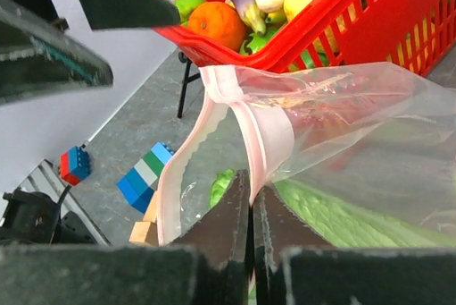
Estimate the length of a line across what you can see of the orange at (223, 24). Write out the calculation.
Physical span ≈ 6.9 cm
Endpoints: (194, 11), (246, 34)
Span in pixels = √((246 − 194)² + (34 − 11)²) = 57 px
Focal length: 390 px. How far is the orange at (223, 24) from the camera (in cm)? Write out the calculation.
Distance = focal length × physical span ÷ span in pixels = 390 × 6.9 ÷ 57 = 47.2 cm
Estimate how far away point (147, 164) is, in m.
0.612
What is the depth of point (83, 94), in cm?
83.6
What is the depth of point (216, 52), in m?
0.324
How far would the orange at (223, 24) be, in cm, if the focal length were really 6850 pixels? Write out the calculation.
Distance = focal length × physical span ÷ span in pixels = 6850 × 6.9 ÷ 57 = 829.2 cm
